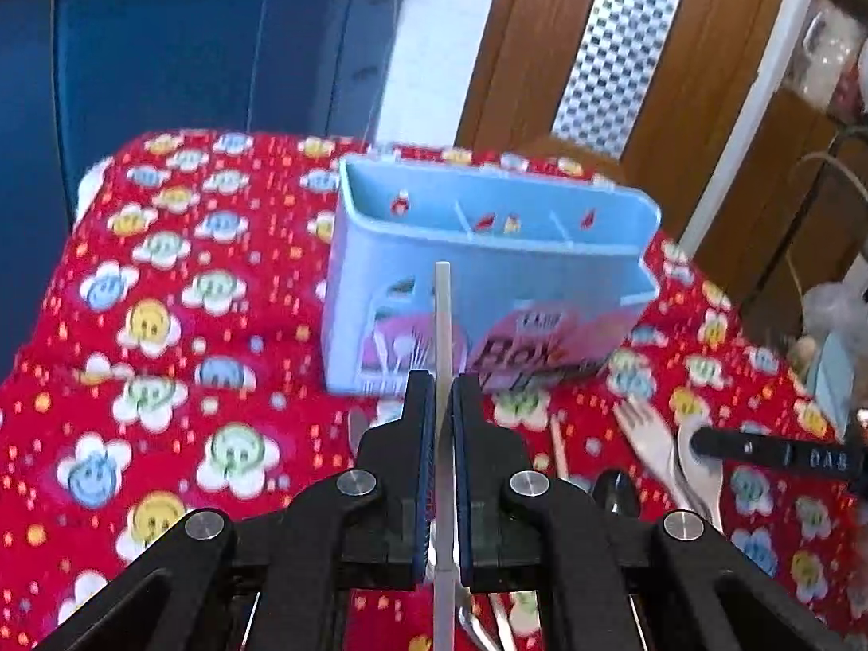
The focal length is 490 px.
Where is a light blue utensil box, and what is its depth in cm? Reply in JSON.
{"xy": [549, 275], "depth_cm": 22.8}
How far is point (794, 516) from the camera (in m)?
0.23
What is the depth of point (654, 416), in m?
0.28
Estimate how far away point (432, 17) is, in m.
1.49
